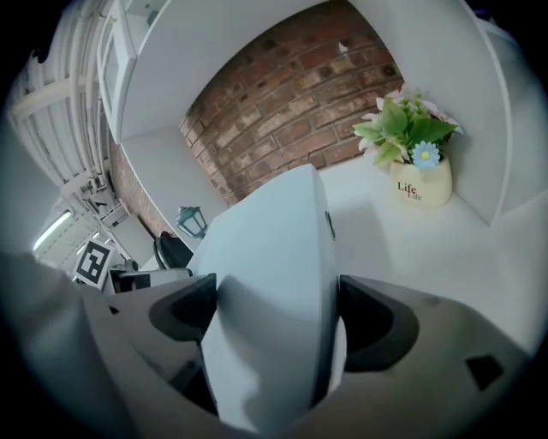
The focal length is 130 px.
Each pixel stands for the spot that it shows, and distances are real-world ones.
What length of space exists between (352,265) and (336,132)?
368 mm

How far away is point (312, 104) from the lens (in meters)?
0.304

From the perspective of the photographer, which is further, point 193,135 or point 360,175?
point 193,135

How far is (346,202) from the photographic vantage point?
11.36 inches

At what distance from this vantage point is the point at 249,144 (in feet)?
1.464

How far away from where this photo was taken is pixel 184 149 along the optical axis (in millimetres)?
439

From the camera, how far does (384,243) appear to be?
0.188m

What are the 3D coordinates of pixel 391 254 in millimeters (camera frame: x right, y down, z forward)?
(199, 64, 170)

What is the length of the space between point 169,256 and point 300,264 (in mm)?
835

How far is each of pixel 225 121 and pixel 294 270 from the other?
0.563 m

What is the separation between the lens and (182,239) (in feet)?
1.263

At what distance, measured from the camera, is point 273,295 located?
0.227 feet

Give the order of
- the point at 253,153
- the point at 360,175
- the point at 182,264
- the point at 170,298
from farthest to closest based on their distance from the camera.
the point at 182,264 > the point at 253,153 > the point at 360,175 > the point at 170,298

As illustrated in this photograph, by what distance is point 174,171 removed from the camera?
0.396 m

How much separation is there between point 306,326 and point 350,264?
20.6cm

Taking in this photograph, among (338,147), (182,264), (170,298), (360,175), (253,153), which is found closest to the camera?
(170,298)

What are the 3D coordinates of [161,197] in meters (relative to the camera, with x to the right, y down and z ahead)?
(-0.374, -0.062, 0.348)

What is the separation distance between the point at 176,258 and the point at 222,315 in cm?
75.5

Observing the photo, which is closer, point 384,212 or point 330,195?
point 384,212

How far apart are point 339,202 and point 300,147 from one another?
0.747 ft

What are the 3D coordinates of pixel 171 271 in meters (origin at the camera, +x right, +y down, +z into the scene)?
(-0.143, 0.077, 0.145)

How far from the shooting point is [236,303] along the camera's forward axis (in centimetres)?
8.1

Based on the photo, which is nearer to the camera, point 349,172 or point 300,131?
point 349,172
